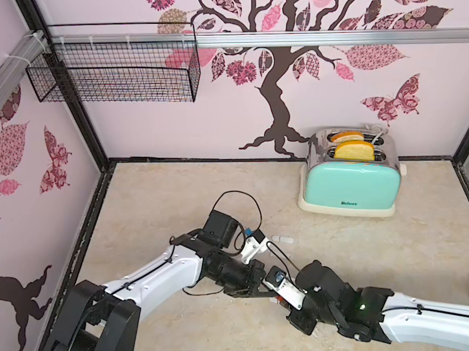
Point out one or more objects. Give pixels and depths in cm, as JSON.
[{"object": "black wire basket", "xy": [124, 62], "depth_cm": 95.9}, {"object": "toast slice", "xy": [355, 150], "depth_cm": 98.2}, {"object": "mint green toaster", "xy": [348, 171], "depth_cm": 97.2}]
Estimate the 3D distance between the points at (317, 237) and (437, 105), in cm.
54.5
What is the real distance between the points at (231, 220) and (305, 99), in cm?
52.0
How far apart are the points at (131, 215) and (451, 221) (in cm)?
92.5
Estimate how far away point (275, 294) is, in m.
0.738
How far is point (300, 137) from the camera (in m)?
1.219
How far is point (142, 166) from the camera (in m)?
1.231
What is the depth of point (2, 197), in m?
0.806
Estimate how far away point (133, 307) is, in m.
0.466
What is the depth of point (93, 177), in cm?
123.3
